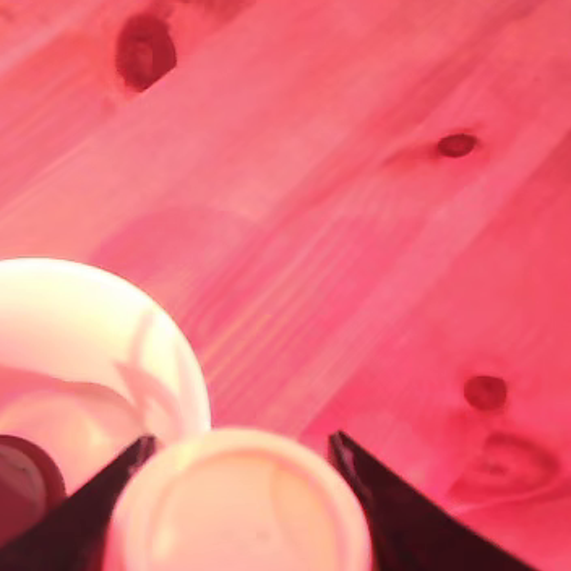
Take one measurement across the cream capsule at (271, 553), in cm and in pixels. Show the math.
Actual span ~ 3.1 cm
Opposite edges: (106, 553), (373, 553)
Span in the image = 373 - 106 = 267 px
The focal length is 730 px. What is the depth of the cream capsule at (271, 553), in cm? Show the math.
Distance from the camera = focal length * actual span / span in the image = 730 * 3.1 / 267 = 8.5 cm
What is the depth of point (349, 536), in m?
0.086
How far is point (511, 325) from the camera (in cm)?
26.2
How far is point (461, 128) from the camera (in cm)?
30.1
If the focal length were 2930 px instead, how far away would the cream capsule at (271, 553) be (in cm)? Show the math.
Distance from the camera = focal length * actual span / span in the image = 2930 * 3.1 / 267 = 34.0 cm
